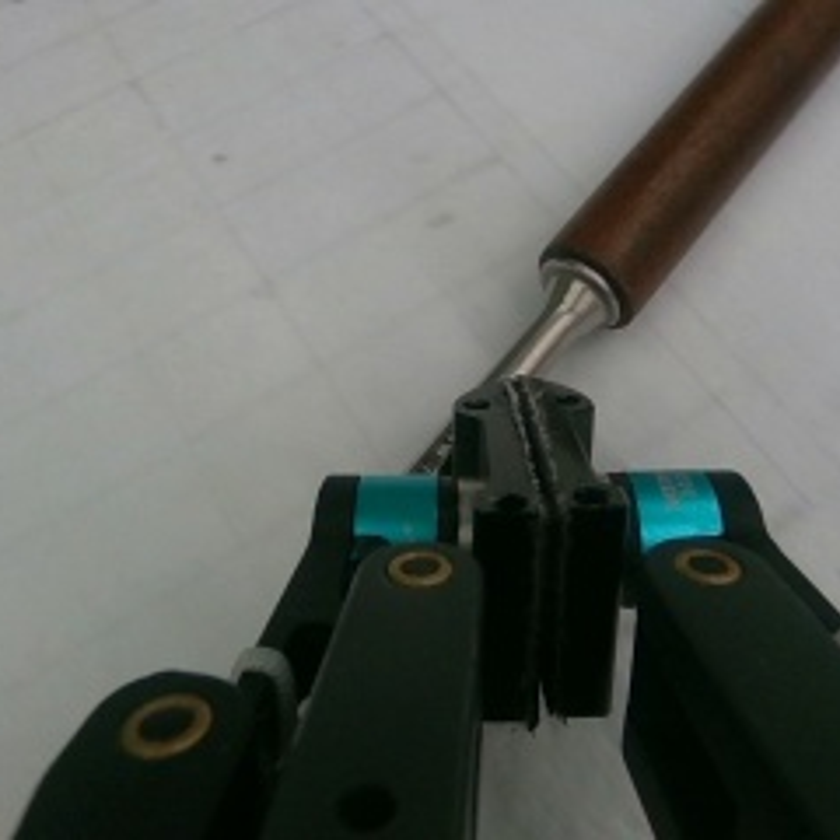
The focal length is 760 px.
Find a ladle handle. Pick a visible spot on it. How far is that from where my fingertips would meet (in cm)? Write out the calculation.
Where the fingertips would meet: pixel (497, 463), depth ≈ 11.2 cm
Ladle handle: pixel (712, 148), depth ≈ 11.9 cm
Ahead = object depth - fingertip depth = 11.9 - 11.2 = 0.7 cm
Right of the fingertips ≈ 3.4 cm
Down from the fingertips ≈ -4.9 cm
Straight-line distance = sqrt(ahead^2 + right^2 + down^2) = sqrt(0.7^2 + 3.4^2 + (-4.9)^2) = 6.0 cm
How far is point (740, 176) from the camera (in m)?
0.123
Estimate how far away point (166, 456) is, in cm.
11.5
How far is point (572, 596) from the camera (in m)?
0.074
